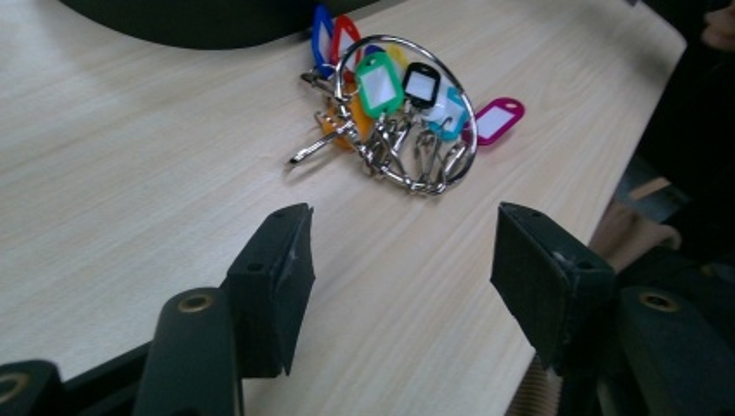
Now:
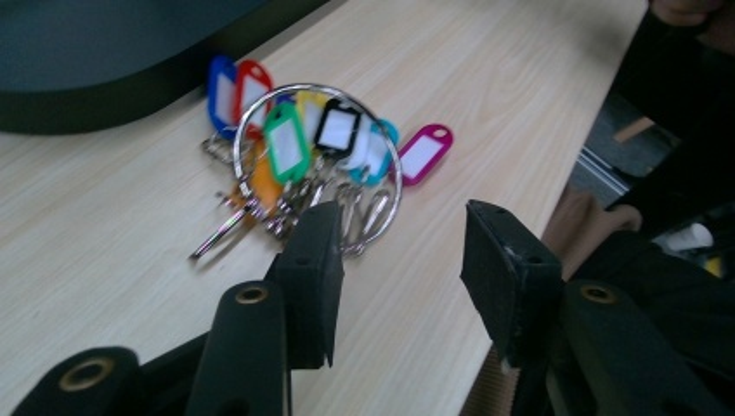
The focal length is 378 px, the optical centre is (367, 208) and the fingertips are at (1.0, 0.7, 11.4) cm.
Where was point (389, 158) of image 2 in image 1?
[465, 118]
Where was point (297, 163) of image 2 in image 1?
[390, 99]
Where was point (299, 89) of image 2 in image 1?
[393, 41]
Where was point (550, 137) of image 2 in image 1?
[606, 134]
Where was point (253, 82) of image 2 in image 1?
[348, 36]
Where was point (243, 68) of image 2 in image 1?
[340, 22]
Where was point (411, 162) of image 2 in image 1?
[485, 125]
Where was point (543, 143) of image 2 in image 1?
[600, 137]
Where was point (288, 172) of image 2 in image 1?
[381, 106]
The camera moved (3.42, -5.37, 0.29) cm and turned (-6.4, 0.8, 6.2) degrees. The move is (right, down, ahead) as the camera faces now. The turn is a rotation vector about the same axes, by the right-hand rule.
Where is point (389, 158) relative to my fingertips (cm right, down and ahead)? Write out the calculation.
In image 1: (465, 118)
Lens distortion: small
Corrected for the turn = (465, 118) rotated by (6.4, -0.8, -6.2) degrees = (450, 62)
Shift in y = 62 − 158 = -96 px
Pixels from centre = 62 − 208 = -146 px
Depth = (focal length × move down − pixels from centre × move ahead) / shift = (378 × (-5.37) − (-146) × 0.29) / (-96) = (-2029.86 − (-42.34)) / (-96) = -1987.52 / (-96) = 20.7 cm
Right of the camera = (x − centre x) × depth / focal length = (389 − 367) × 20.7 / 378 = 1.2 cm
Down from the camera = (y − centre y) × depth / focal length = (158 − 208) × 20.7 / 378 = -2.7 cm
Offset = (right, down, depth) − fingertips = (1.2, -2.7, 20.7) − (1.0, 0.7, 11.4) = (0.2, -3.4, 9.3) cm
Between the fingers? no
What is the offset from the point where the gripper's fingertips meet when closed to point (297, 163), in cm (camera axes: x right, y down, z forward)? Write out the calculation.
In image 1: (390, 99)
Lens distortion: small
Corrected for the turn = (390, 99) rotated by (6.4, -0.8, -6.2) degrees = (371, 50)
Shift in y = 50 − 163 = -113 px
Pixels from centre = 50 − 208 = -158 px
Depth = (focal length × move down − pixels from centre × move ahead) / shift = (378 × (-5.37) − (-158) × 0.29) / (-113) = (-2029.86 − (-45.82)) / (-113) = -1984.04 / (-113) = 17.6 cm
Right of the camera = (x − centre x) × depth / focal length = (297 − 367) × 17.6 / 378 = -3.3 cm
Down from the camera = (y − centre y) × depth / focal length = (163 − 208) × 17.6 / 378 = -2.1 cm
Offset = (right, down, depth) − fingertips = (-3.3, -2.1, 17.6) − (1.0, 0.7, 11.4) = (-4.3, -2.8, 6.2) cm
Between the fingers? no
